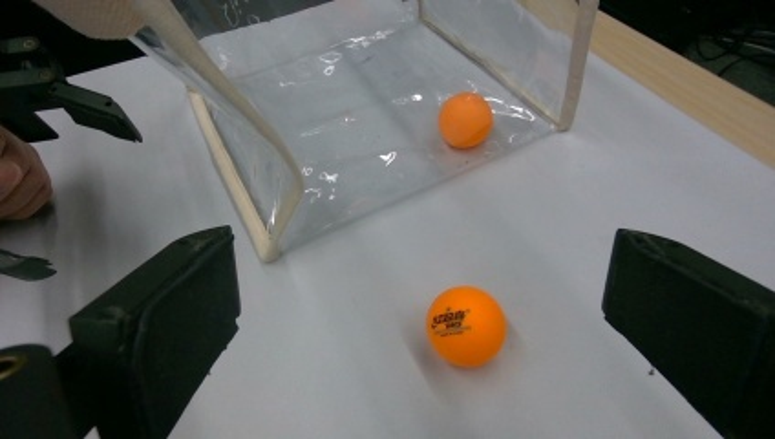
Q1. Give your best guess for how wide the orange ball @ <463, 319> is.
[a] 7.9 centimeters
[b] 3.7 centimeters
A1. b

